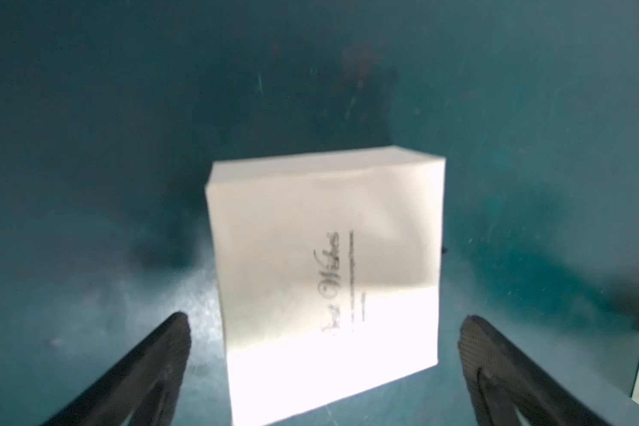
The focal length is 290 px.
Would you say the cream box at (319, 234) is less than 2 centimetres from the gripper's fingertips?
no
